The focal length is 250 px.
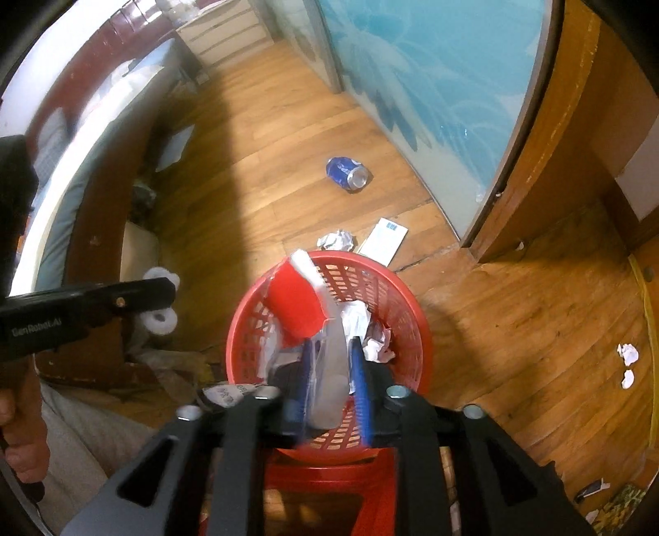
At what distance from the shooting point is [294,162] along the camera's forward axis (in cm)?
72.1

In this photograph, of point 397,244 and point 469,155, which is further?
point 397,244

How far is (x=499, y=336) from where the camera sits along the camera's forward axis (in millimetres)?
466

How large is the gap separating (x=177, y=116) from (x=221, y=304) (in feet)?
3.873

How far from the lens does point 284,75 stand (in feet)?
3.021

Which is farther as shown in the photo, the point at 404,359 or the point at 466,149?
the point at 404,359

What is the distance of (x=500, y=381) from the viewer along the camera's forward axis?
17.30 inches

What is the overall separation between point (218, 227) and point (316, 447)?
67.3 cm

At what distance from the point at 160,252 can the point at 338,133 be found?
2.475 feet

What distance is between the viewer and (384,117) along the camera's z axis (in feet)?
1.958

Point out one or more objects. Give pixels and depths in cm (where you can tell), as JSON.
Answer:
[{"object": "red stool", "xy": [329, 487], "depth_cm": 33.9}, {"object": "red-and-silver wrapper", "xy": [296, 305]}]

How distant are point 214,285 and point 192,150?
704 mm

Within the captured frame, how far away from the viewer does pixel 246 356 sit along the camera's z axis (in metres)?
0.357

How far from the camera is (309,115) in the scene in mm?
773

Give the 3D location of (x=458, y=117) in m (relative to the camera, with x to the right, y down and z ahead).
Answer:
(0.208, -0.264, 0.302)

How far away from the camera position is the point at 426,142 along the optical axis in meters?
0.460

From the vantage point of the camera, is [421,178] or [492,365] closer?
[492,365]

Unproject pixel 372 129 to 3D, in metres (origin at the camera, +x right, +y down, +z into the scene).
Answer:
(0.138, -0.485, 0.690)
